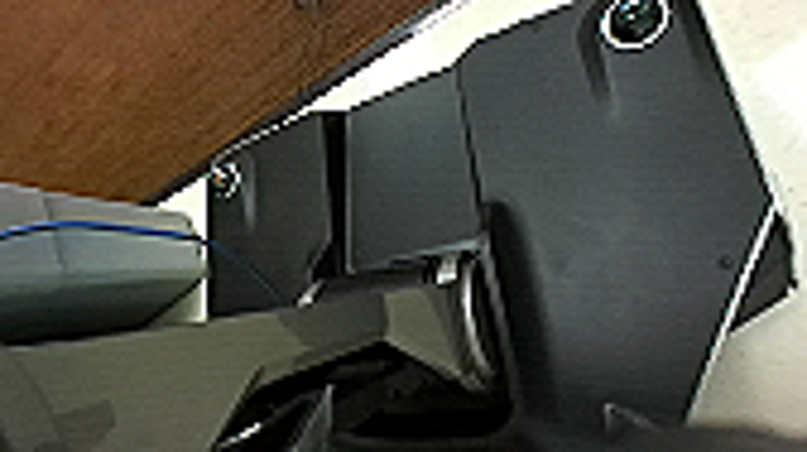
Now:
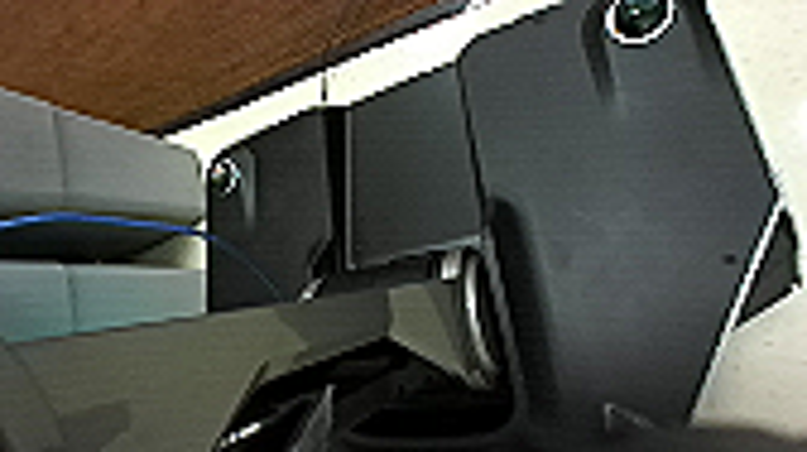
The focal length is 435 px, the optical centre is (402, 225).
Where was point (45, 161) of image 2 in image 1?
[36, 248]
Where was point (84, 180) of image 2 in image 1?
[76, 261]
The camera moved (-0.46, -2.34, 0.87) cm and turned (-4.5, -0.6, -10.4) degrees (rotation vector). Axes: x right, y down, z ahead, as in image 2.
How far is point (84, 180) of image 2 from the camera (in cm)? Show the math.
Match in image 1: (76, 261)
Lens distortion: small
Corrected for the turn = (76, 261) rotated by (4.5, 0.6, 10.4) degrees = (84, 168)
Disparity in y = 168 - 180 = -12 px
Pixels from centre = 168 - 225 = -57 px
Depth = (focal length · move down - pixels from centre · move ahead) / disparity = (435 · (-2.34) - (-57) · 0.87) / (-12) = (-1017.9 - (-49.59)) / (-12) = -968.31 / (-12) = 80.7 cm
